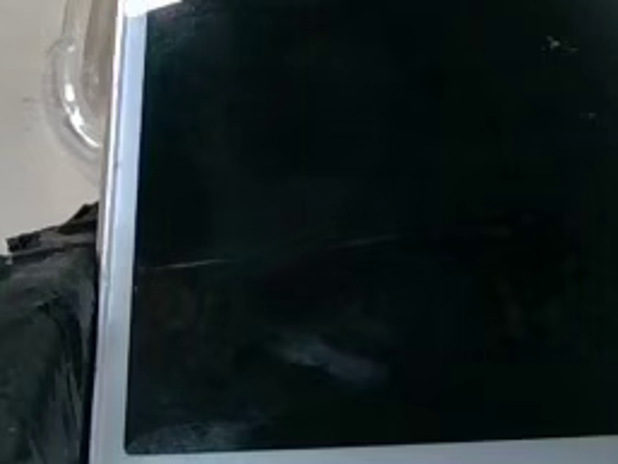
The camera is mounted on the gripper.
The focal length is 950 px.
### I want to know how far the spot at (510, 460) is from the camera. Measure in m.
Around 0.078 m

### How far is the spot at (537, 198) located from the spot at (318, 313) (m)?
Around 0.024 m

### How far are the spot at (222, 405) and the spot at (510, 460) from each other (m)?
Around 0.024 m

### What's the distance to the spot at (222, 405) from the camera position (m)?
Around 0.080 m

